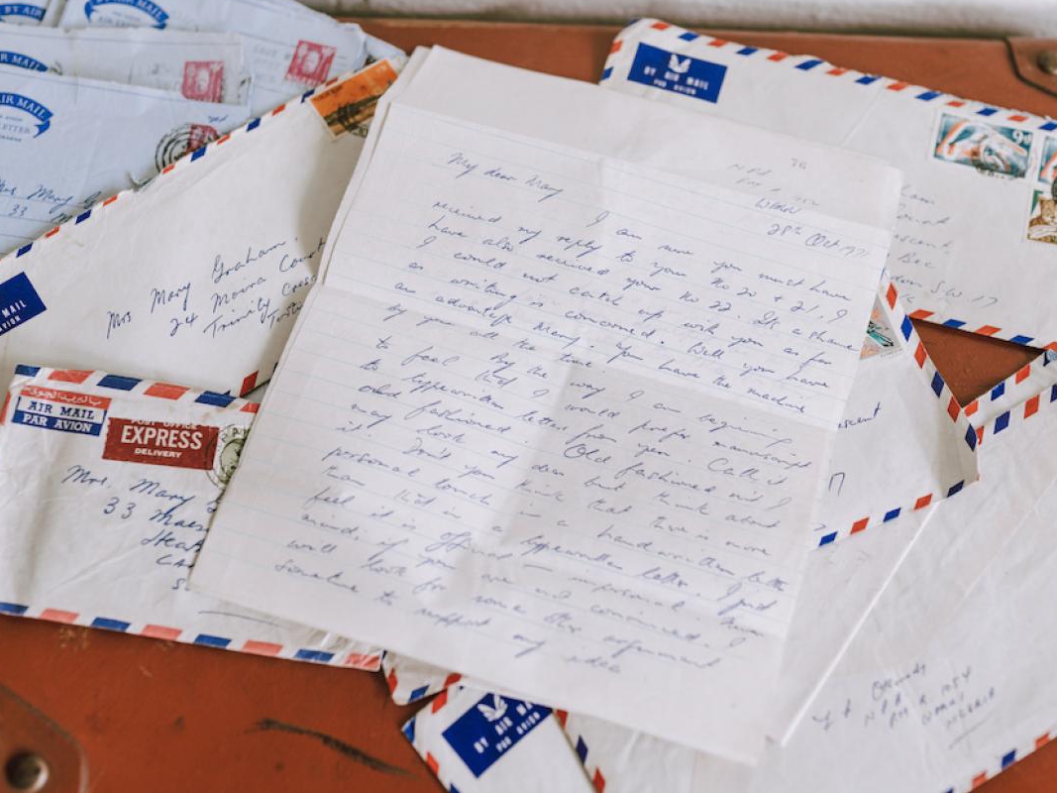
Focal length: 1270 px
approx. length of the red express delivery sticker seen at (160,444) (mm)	39
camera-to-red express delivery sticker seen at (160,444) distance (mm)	443
